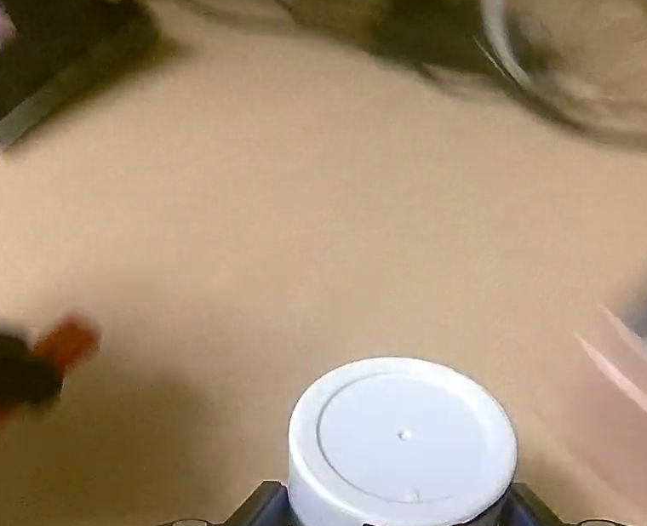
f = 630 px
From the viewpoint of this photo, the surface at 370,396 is 13.5 cm away.
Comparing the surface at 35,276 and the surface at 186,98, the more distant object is the surface at 186,98.
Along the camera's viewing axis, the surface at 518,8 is 43.2 cm out.
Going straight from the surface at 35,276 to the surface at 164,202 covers 7.7 cm.
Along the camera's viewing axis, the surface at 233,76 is 40.9 cm out.
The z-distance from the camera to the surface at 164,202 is 32.7 cm.
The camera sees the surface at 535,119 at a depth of 38.0 cm.
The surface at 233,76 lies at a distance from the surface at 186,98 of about 3.7 cm.
